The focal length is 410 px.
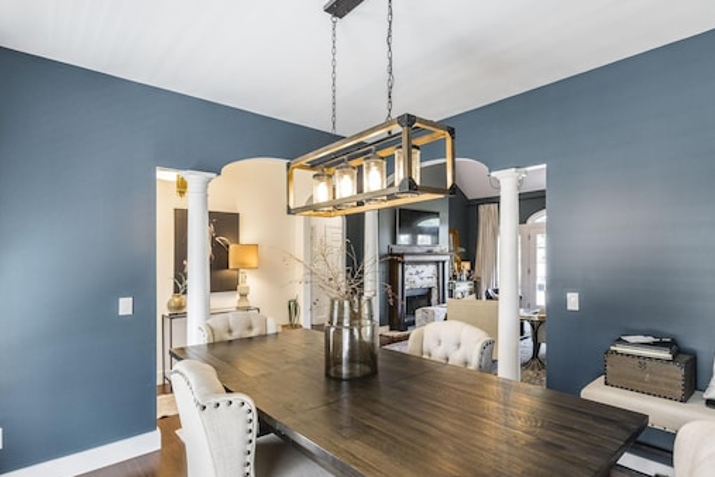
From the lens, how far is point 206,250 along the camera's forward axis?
3.51 meters

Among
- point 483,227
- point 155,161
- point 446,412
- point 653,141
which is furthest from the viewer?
point 483,227

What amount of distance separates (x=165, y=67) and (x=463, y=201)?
26.5 ft

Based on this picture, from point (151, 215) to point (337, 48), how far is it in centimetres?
183

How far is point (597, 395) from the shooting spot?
2.33m

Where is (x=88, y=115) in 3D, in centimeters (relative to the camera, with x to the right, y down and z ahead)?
(-179, -82, 299)

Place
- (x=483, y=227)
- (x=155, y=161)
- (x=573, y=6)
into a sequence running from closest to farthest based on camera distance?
(x=573, y=6), (x=155, y=161), (x=483, y=227)

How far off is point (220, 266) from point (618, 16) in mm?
4614

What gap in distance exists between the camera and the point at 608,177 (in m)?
2.67

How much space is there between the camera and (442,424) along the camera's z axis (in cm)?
135

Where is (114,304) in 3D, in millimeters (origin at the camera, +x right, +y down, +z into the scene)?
(-1691, 472, 3032)

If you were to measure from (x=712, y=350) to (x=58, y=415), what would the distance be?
13.3 ft

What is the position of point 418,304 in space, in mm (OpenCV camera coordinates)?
(1233, 1317, 8006)

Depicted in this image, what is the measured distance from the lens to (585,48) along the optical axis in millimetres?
2475

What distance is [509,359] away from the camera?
313 cm

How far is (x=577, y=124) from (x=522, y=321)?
11.3 ft

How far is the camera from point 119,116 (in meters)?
3.11

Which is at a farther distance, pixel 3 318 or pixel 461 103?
pixel 461 103

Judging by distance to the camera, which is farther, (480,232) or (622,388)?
(480,232)

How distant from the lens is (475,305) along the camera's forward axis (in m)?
4.71

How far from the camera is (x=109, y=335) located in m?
3.00

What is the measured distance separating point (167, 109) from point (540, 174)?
679 cm
